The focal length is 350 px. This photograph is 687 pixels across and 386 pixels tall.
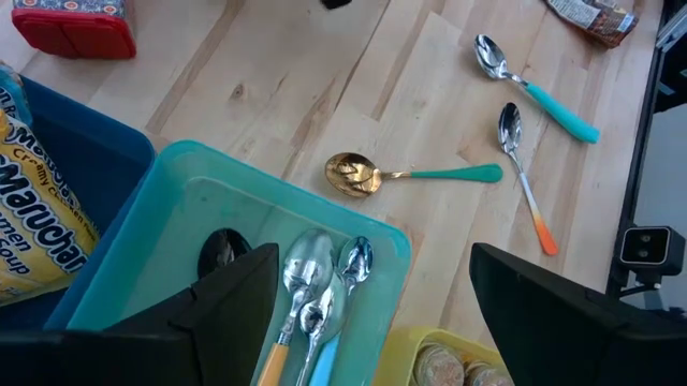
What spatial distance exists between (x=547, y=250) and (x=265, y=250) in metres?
0.367

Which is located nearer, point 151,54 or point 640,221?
point 151,54

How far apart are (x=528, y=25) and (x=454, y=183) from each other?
0.785 ft

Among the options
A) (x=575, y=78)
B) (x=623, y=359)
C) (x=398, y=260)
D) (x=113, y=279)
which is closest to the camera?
(x=623, y=359)

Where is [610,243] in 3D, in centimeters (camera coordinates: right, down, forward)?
(30.8, 5.6, 40.2)

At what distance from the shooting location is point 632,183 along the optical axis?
1.408 ft

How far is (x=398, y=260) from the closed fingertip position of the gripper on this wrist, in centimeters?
16.5

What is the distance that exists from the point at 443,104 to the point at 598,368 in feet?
1.108

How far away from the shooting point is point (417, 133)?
13.87 inches

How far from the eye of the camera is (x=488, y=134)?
0.378 metres

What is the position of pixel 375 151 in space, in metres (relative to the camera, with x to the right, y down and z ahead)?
(0.028, -0.043, 0.335)

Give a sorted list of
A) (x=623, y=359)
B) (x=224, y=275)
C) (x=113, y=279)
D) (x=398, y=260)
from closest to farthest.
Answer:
1. (x=623, y=359)
2. (x=224, y=275)
3. (x=113, y=279)
4. (x=398, y=260)

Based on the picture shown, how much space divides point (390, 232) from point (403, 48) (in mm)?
209

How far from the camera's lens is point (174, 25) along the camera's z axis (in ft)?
0.984

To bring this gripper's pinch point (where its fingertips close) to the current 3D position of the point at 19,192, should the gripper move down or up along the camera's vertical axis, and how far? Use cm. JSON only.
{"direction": "up", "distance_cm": 2.1}

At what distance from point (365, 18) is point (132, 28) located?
0.214 meters

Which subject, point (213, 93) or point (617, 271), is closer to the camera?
point (213, 93)

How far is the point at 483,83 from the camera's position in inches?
15.28

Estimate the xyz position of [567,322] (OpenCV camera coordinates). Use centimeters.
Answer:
(4.3, 2.5, 6.7)

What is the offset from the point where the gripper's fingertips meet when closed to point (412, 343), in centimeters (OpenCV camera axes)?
(3.8, 8.7, 14.0)

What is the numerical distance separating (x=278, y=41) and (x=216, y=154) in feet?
0.481

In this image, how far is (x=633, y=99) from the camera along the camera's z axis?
0.458 meters

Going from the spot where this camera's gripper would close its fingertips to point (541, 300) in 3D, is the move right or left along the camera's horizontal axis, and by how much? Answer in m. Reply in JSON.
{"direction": "right", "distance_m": 0.032}

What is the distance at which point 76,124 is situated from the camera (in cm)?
25.2

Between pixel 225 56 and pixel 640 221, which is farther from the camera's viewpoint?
pixel 640 221

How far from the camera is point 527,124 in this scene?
15.62 inches

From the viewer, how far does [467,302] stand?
0.337 meters
